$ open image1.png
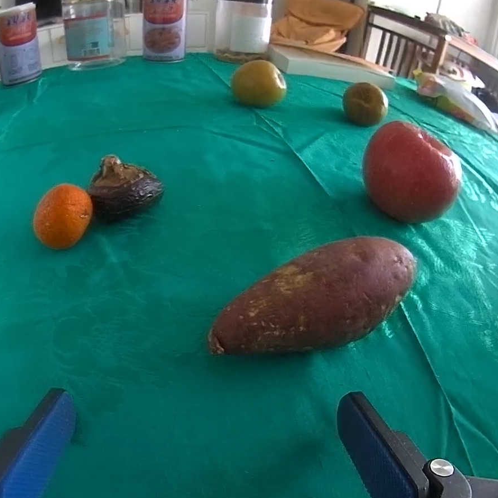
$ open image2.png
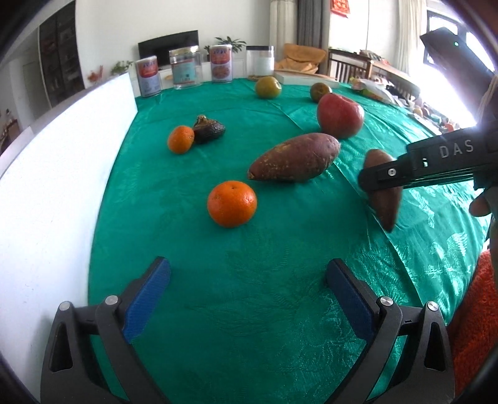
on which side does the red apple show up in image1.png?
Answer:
right
